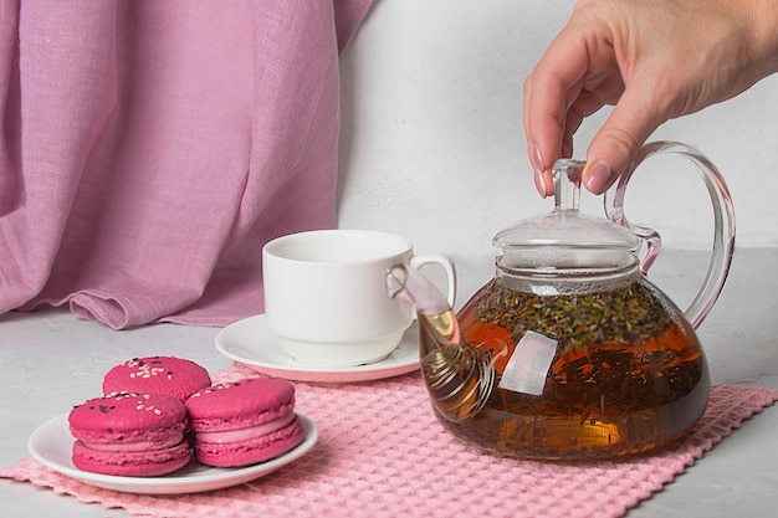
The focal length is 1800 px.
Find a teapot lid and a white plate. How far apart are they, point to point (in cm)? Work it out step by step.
Teapot lid: at (567, 232), depth ≈ 95.3 cm
White plate: at (174, 482), depth ≈ 90.3 cm
Difference in the image plane ≈ 23.8 cm
Depth difference = 95.3 - 90.3 = 5.0 cm
Distance = sqrt(difference in the image plane^2 + depth difference^2) = sqrt(23.8^2 + 5.0^2) = 24.3 cm
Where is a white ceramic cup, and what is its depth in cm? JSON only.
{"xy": [339, 295], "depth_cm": 107.7}
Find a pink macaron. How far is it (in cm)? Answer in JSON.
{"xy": [129, 435], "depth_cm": 90.6}
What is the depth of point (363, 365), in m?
1.102
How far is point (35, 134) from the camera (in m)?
1.352
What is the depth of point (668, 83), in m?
0.991
